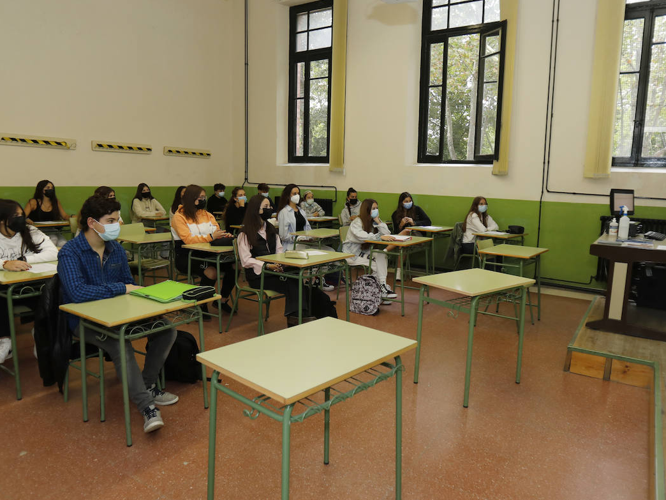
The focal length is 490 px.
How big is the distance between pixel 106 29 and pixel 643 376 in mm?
7499

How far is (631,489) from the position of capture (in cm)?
208

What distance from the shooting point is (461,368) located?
134 inches

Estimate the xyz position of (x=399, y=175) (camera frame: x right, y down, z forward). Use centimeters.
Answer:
(98, -110, 720)

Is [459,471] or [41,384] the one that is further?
[41,384]

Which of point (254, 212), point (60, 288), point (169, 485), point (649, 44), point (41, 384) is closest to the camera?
point (169, 485)

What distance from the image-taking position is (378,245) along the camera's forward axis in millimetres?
5340

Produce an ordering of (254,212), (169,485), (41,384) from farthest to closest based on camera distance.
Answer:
(254,212)
(41,384)
(169,485)

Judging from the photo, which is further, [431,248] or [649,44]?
[431,248]

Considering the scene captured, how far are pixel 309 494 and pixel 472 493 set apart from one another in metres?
0.69

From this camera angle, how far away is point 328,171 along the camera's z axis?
26.2ft

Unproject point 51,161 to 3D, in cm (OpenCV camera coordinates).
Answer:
(-367, -116, 649)

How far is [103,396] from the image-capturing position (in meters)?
2.63

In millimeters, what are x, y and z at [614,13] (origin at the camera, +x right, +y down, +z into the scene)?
(3085, -2597, 5293)

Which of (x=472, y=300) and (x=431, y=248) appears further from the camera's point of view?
(x=431, y=248)

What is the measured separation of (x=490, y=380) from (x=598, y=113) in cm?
384

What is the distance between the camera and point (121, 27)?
23.2ft

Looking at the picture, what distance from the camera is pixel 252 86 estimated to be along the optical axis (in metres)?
8.78

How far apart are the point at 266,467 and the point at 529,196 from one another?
5050mm

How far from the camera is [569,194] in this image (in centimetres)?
581

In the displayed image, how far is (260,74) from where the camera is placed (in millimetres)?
8647

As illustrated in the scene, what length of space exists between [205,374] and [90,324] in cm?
64

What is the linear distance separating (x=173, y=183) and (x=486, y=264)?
5392 millimetres
